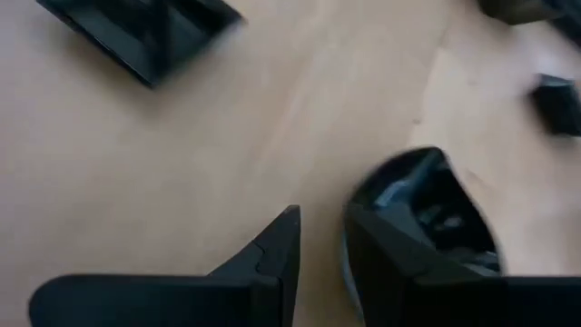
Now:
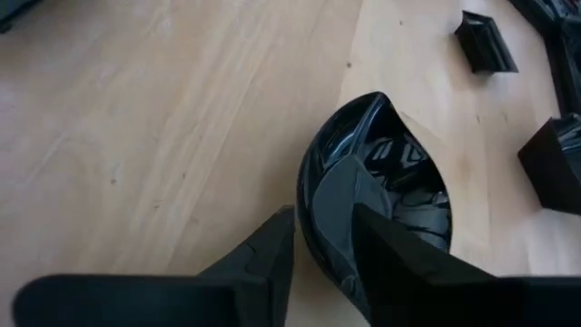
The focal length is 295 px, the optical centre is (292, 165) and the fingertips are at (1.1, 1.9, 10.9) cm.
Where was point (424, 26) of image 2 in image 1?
[496, 87]
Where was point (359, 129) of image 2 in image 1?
[410, 180]
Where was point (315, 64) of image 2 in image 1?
[384, 120]
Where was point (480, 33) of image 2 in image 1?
[561, 95]
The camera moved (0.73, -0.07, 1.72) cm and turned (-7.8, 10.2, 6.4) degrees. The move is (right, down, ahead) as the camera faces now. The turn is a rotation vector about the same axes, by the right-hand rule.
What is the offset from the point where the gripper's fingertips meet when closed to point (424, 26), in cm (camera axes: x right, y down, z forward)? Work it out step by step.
Match in image 1: (496, 87)
Lens distortion: small
Corrected for the turn = (496, 87) rotated by (7.8, -10.2, -6.4) degrees = (423, 33)
Parallax in y = 33 - 26 = 7 px, too small to triangulate
Depth by eye ≈ 24.5 cm
Right of the camera ≈ 11.1 cm
Down from the camera ≈ -11.7 cm
From the fingertips = (right, down, depth) - fingertips = (11.1, -11.7, 24.5) - (1.1, 1.9, 10.9) = (10.0, -13.6, 13.6) cm
Between the fingers? no
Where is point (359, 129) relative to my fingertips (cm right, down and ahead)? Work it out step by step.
Match in image 1: (410, 180)
Lens distortion: small
Corrected for the turn = (410, 180) rotated by (7.8, -10.2, -6.4) degrees = (352, 130)
Parallax in x = 352 - 359 = -7 px, too small to triangulate
Depth by eye ≈ 12.4 cm
Right of the camera = (x - centre x) * depth / focal length = (359 - 292) * 12.4 / 295 = 2.8 cm
Down from the camera = (y - centre y) * depth / focal length = (129 - 165) * 12.4 / 295 = -1.5 cm
From the fingertips = (right, down, depth) - fingertips = (2.8, -1.5, 12.4) - (1.1, 1.9, 10.9) = (1.7, -3.4, 1.5) cm
Between the fingers? no
